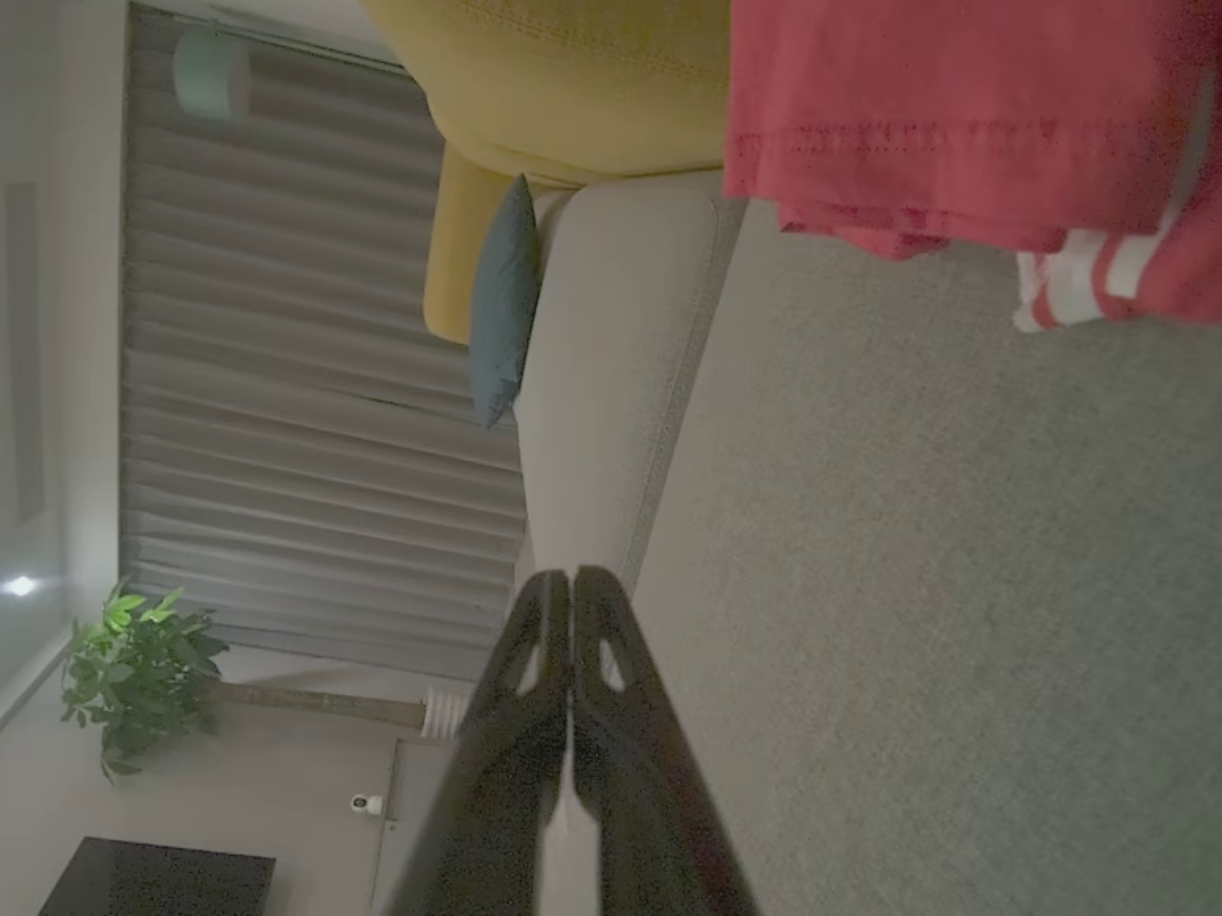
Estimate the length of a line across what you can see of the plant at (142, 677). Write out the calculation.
Actual size ≈ 75.9 cm
Edges: (127, 774), (154, 604)
Size in the image = √((154 - 127)² + (774 - 604)²) = 172 px
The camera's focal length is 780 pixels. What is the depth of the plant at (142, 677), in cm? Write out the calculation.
Distance = focal length · actual size / size in the image = 780 · 75.9 / 172 = 344.2 cm
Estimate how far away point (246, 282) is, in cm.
361.9
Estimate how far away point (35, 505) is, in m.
3.809
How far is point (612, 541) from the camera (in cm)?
71.2
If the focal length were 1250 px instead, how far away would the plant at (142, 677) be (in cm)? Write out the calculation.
Distance = focal length · actual size / size in the image = 1250 · 75.9 / 172 = 551.6 cm
